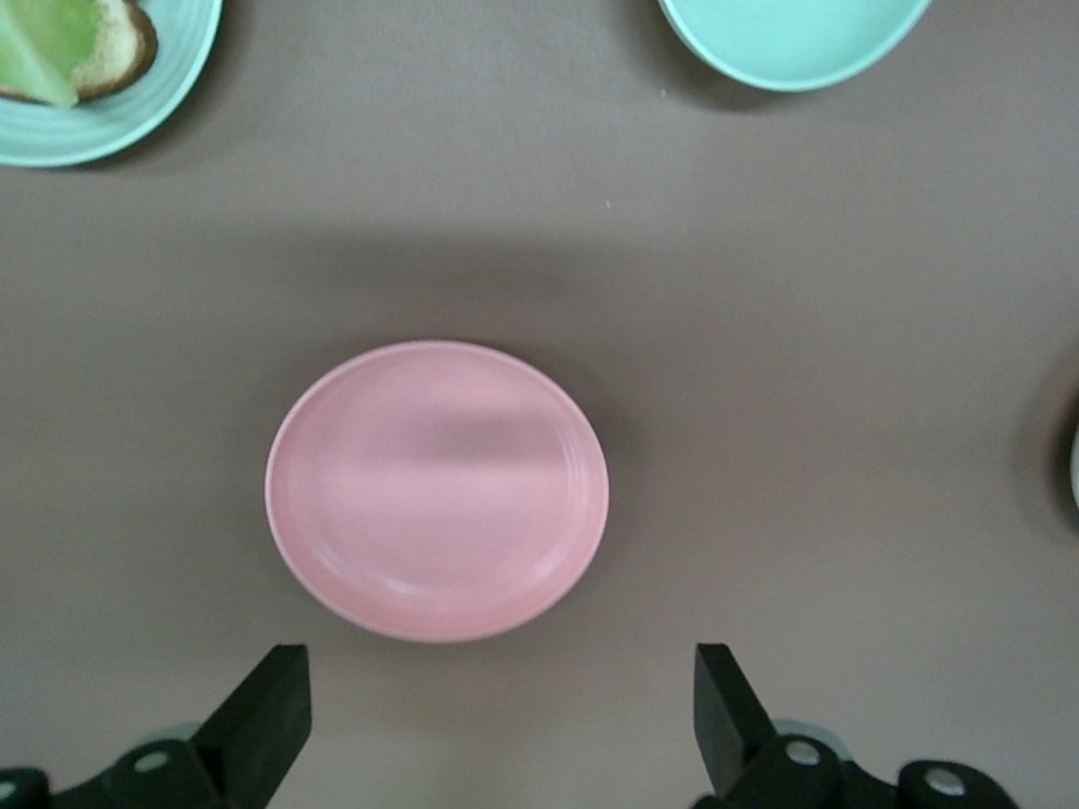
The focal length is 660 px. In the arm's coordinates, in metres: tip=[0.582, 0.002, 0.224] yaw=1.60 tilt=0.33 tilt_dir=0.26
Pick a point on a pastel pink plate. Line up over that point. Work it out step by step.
Pastel pink plate: at (435, 476)
Where the gripper would land: (493, 368)
Offset right in the picture ~ -0.039 m
Offset up in the picture ~ -0.071 m
Picture right, in the arm's axes = (cos(yaw), sin(yaw)) = (cos(1.60), sin(1.60)) = (-0.029, 1.000)
Picture up, in the arm's axes = (-sin(yaw), cos(yaw)) = (-1.000, -0.029)
Move = offset right * picture right + offset up * picture up = -0.039 * (-0.029, 1.000) + (-0.071) * (-1.000, -0.029) = (0.072, -0.037) m
Goal = tip + move = (0.582, 0.002) + (0.072, -0.037) = (0.654, -0.035) m
Length of the move = sqrt(0.072**2 + (-0.037)**2) = 0.081 m
Already lined up (within 0.02 m)? 0.081 >= 0.02, so no
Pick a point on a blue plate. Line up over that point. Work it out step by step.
Blue plate: at (39, 135)
Where the gripper would land: (493, 368)
Offset right in the picture ~ -0.204 m
Offset up in the picture ~ 0.126 m
Picture right, in the arm's axes = (cos(yaw), sin(yaw)) = (cos(1.60), sin(1.60)) = (-0.029, 1.000)
Picture up, in the arm's axes = (-sin(yaw), cos(yaw)) = (-1.000, -0.029)
Move = offset right * picture right + offset up * picture up = -0.204 * (-0.029, 1.000) + 0.126 * (-1.000, -0.029) = (-0.120, -0.208) m
Goal = tip + move = (0.582, 0.002) + (-0.120, -0.208) = (0.462, -0.206) m
Length of the move = sqrt((-0.120)**2 + (-0.208)**2) = 0.240 m
Already lined up (within 0.02 m)? 0.240 >= 0.02, so no
